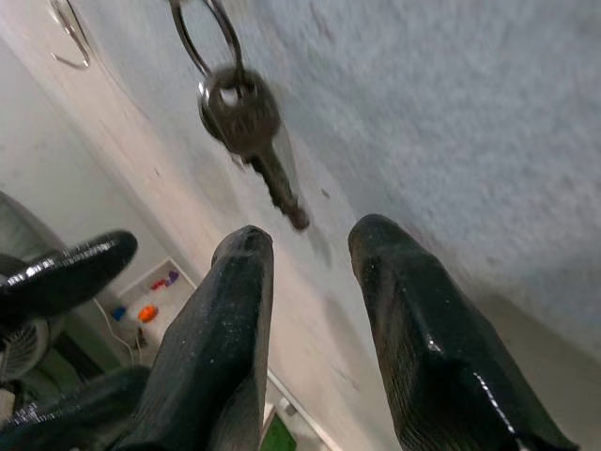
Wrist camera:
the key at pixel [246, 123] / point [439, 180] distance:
56 millimetres
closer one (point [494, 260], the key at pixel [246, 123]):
point [494, 260]
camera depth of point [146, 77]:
215 millimetres
